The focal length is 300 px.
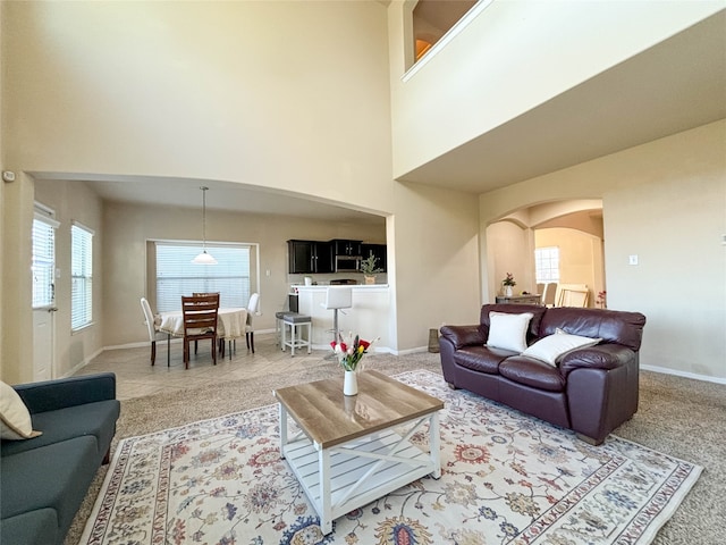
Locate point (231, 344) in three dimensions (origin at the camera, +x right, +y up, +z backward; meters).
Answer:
(-2.39, -1.31, -5.43)

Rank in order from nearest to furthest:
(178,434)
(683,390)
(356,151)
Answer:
(178,434), (683,390), (356,151)

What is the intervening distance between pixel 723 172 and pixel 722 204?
1.12ft

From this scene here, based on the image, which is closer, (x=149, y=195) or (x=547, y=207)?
(x=149, y=195)

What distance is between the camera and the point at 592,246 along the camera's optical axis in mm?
7984

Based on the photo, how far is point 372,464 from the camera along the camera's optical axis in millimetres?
1748

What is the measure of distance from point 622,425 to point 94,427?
3.50m

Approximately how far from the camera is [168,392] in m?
3.19

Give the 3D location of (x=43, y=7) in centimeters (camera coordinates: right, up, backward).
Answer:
(-296, 246, -276)

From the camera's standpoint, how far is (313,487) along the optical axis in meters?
1.56

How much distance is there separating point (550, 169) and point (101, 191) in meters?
7.06

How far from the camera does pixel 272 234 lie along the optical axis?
6.93 meters

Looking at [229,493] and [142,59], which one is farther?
[142,59]

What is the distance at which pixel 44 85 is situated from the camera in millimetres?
2732

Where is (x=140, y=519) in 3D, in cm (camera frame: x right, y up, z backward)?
(-110, -122, -147)

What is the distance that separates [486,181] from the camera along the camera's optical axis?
4840 millimetres

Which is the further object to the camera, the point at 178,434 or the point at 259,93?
the point at 259,93

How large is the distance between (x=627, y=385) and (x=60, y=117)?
17.3 ft

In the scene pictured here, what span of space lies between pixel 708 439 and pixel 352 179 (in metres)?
4.18

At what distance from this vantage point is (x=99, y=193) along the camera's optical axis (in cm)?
497

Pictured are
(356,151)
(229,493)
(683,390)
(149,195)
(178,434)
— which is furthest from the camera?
(149,195)

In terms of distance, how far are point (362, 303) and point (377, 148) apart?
8.06 feet

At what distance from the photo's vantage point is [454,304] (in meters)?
5.23
